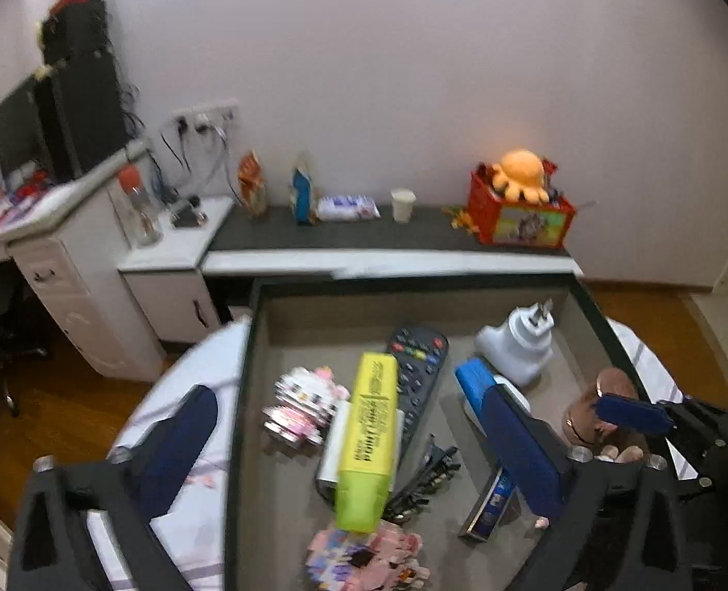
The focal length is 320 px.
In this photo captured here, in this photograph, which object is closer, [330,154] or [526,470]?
[526,470]

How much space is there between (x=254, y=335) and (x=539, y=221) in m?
0.969

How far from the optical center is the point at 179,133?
85.2cm

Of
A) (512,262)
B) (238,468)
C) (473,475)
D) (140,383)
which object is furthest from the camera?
(140,383)

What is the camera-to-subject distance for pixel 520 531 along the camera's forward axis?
147 millimetres

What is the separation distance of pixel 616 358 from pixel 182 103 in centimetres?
122.6

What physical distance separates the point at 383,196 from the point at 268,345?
945mm

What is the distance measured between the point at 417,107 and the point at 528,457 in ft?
3.378

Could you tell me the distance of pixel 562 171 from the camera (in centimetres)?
99.4

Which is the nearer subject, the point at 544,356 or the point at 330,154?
the point at 544,356

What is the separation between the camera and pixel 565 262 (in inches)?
35.68

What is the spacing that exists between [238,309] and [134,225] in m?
0.446

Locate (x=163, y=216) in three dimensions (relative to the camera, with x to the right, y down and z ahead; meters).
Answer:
(-0.728, -0.293, 0.972)

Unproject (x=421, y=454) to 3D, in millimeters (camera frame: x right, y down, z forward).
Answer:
(40, 107, 193)

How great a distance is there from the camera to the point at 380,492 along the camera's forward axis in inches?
5.08

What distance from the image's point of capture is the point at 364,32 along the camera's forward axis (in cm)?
69.7

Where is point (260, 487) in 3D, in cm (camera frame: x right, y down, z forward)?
(-6.3, 12.0, 16.4)

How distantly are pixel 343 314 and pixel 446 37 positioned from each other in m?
0.951

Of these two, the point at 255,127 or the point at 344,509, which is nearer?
the point at 344,509

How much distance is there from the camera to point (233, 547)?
0.359 ft

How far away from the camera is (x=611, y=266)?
1.329 meters

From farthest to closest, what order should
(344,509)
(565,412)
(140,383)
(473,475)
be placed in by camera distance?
(140,383) → (565,412) → (473,475) → (344,509)

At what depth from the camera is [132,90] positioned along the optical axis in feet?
2.344
